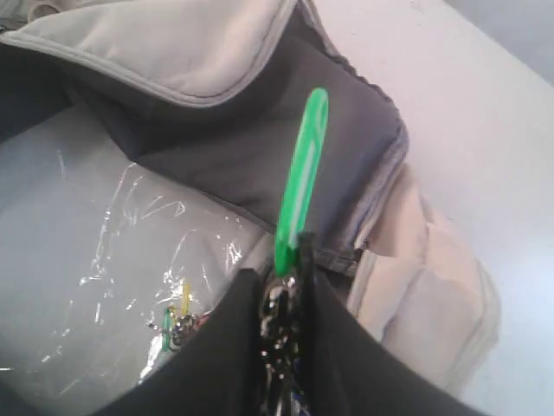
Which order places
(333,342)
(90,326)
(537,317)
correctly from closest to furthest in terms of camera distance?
(333,342), (90,326), (537,317)

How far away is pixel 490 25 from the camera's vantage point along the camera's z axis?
600 millimetres

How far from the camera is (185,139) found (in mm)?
319

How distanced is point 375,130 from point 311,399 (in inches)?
10.61

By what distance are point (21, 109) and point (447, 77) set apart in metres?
0.452

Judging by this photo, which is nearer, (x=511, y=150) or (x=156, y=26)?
(x=156, y=26)

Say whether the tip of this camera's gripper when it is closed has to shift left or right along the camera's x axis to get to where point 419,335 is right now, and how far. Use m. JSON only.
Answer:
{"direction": "right", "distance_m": 0.083}

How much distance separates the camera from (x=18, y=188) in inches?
12.74

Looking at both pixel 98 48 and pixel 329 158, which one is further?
pixel 329 158

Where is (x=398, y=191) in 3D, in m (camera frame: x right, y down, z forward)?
(0.097, 0.002, 0.338)

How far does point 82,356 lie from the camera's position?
0.305 metres

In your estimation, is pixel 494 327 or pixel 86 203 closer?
pixel 494 327

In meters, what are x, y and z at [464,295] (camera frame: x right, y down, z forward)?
(0.116, 0.065, 0.265)

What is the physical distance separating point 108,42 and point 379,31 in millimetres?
355

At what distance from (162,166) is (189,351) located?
247mm

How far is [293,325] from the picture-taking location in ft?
0.339

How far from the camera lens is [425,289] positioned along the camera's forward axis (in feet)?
0.854

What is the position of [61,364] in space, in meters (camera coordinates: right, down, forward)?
(-0.150, 0.123, 0.302)

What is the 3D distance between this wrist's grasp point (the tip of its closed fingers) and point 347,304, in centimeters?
15.1

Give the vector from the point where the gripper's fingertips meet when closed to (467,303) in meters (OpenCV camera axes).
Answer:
(0.115, 0.036, 0.142)

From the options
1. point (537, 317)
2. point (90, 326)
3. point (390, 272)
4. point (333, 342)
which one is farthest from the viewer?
point (537, 317)

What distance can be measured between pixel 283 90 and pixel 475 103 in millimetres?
294

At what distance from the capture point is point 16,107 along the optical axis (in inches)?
11.75

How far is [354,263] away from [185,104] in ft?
0.515

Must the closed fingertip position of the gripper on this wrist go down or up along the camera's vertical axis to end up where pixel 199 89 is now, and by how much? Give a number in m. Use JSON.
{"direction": "up", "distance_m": 0.099}

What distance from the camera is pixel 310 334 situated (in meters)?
0.094

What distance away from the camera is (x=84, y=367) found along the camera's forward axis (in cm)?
30.4
